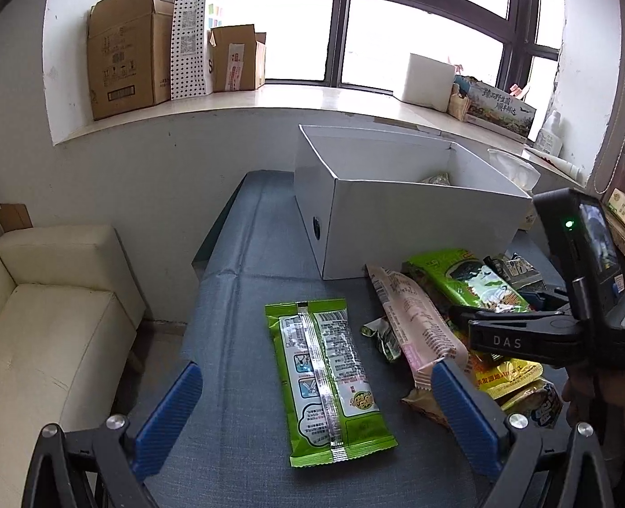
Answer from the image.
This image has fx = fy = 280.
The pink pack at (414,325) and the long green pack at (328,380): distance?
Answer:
Estimated: 3.1 in.
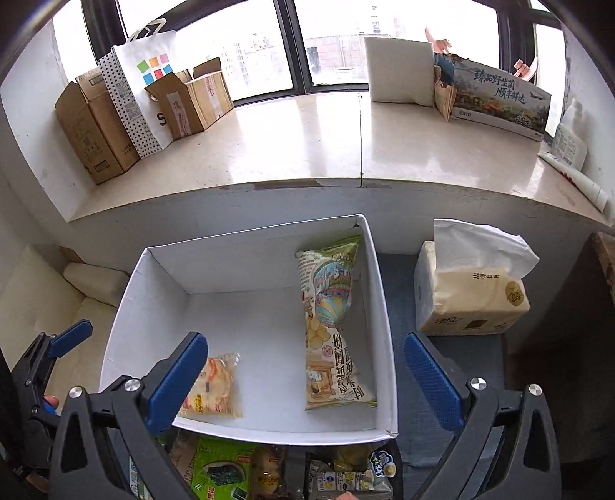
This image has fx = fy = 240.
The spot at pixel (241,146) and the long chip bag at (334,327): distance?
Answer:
Estimated: 14.1 in.
